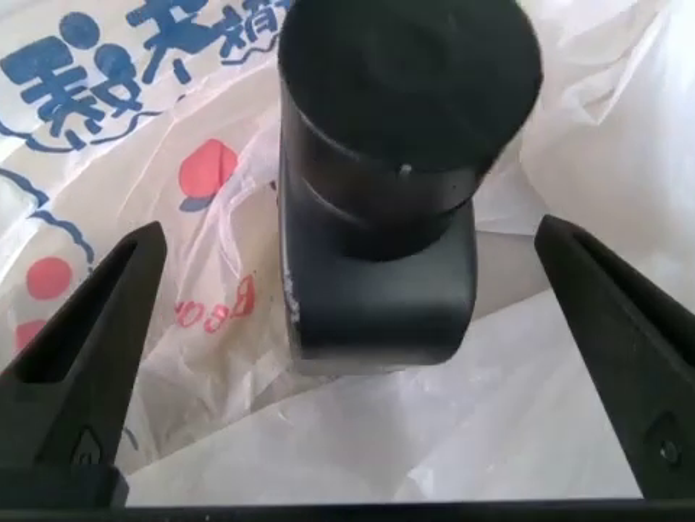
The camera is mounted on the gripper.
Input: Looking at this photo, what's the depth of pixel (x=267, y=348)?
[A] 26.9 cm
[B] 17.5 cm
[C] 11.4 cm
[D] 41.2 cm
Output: B
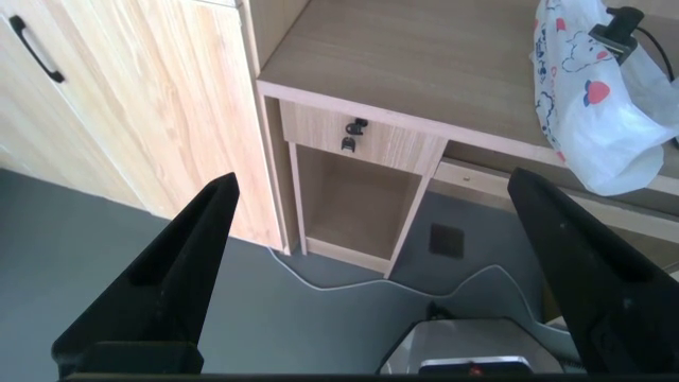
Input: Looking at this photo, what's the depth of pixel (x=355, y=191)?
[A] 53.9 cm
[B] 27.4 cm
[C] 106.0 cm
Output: C
